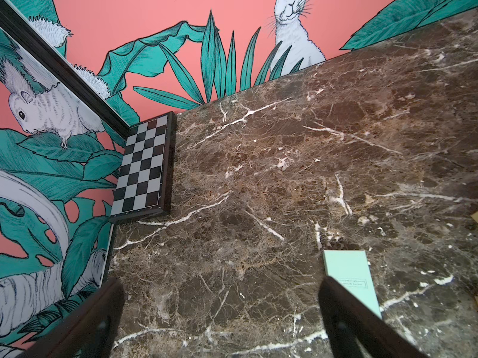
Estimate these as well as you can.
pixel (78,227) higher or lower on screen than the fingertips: higher
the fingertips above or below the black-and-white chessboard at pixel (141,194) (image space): below
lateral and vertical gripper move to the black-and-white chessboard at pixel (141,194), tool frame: 178 mm left and 162 mm down
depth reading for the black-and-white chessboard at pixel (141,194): 464 mm
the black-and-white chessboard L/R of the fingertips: left
